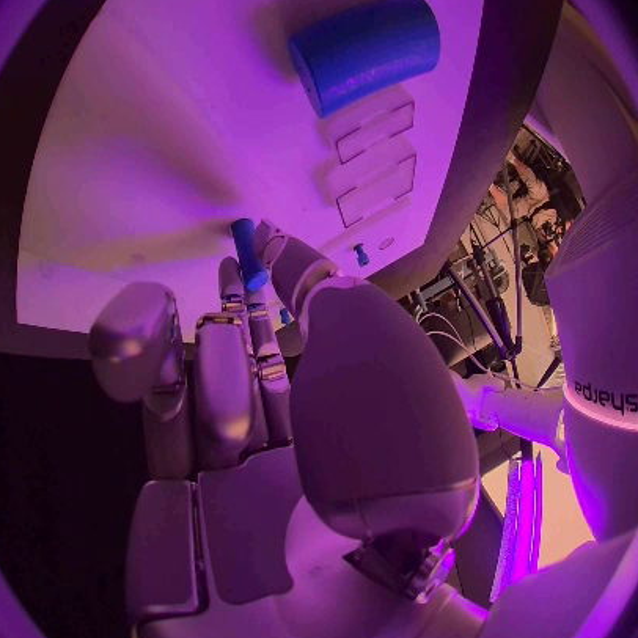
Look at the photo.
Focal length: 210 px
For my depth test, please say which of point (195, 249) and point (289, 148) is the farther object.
Point (195, 249) lies farther out.
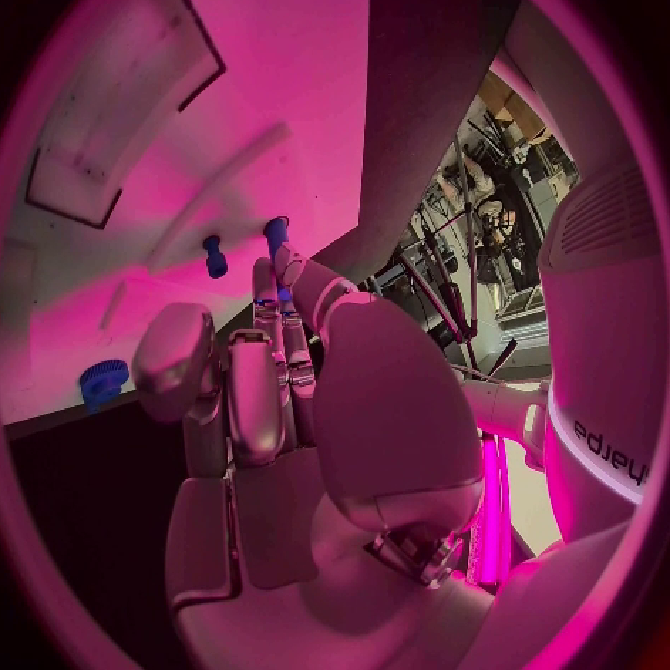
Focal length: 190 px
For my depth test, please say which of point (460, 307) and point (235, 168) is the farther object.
Point (460, 307) lies farther out.
